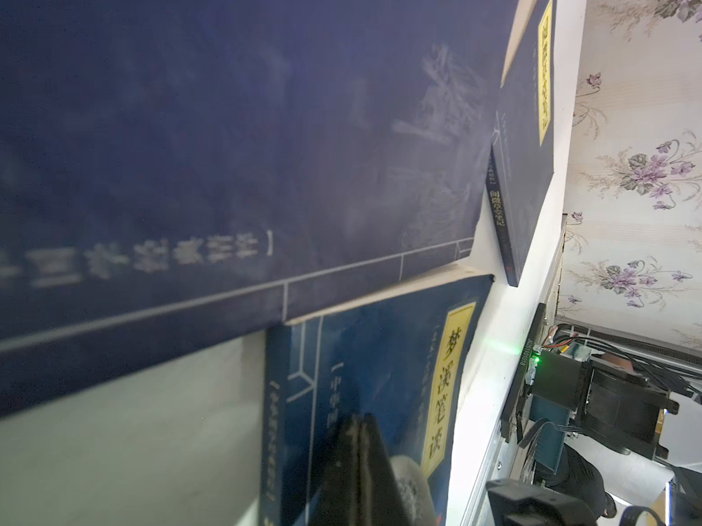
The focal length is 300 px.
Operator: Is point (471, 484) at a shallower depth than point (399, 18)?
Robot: No.
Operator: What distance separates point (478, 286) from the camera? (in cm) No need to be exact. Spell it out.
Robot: Fifteen centimetres.
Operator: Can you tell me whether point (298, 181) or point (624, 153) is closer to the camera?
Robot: Point (298, 181).
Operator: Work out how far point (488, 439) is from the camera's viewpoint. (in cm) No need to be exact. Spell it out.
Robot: Thirty-three centimetres.
